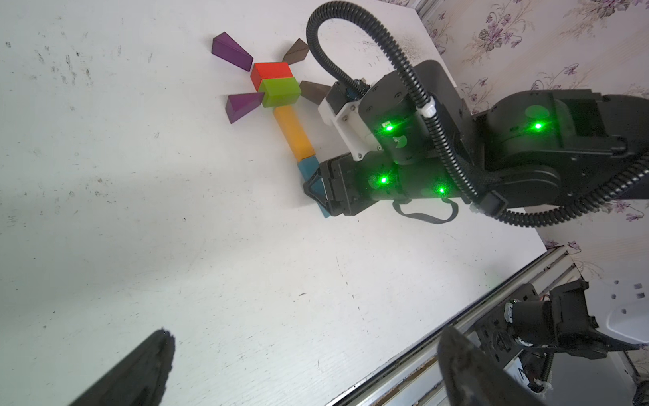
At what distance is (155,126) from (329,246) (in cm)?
27.9

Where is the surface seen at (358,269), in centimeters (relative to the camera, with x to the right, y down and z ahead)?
(4.8, 9.0, 40.6)

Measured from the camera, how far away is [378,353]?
37.9 centimetres

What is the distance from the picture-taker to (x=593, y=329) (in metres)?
0.397

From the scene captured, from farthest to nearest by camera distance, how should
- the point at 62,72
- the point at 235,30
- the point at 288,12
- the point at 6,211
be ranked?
the point at 288,12 → the point at 235,30 → the point at 62,72 → the point at 6,211

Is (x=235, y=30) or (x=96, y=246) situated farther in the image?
(x=235, y=30)

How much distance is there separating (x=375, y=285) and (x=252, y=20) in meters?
0.479

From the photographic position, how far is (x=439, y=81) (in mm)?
208

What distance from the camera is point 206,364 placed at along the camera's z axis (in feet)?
0.921

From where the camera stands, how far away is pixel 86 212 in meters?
0.268

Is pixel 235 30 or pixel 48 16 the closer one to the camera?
pixel 48 16

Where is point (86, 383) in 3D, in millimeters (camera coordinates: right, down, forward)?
(-213, 151, 233)

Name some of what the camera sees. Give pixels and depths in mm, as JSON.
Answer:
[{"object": "green block", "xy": [279, 93], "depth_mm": 408}]

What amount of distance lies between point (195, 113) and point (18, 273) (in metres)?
0.243

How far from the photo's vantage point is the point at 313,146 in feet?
1.454

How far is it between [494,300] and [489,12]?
690mm

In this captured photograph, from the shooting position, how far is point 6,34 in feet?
0.920

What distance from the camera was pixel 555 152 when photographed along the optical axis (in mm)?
197
